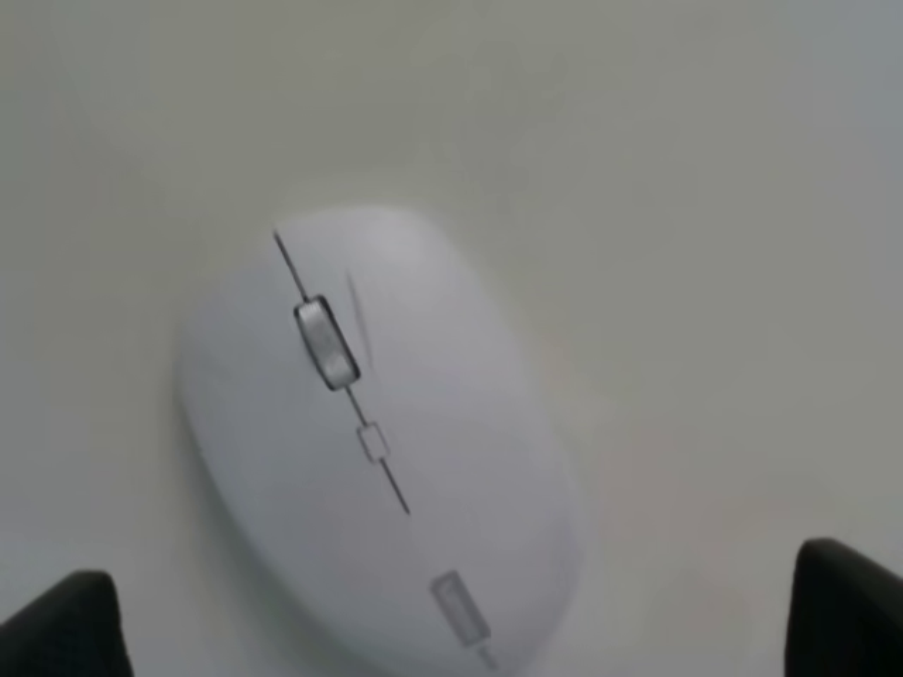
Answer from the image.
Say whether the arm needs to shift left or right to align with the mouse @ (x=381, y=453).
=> Left, judging by the image.
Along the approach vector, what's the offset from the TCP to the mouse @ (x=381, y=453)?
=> The mouse @ (x=381, y=453) is 3.1 cm ahead.
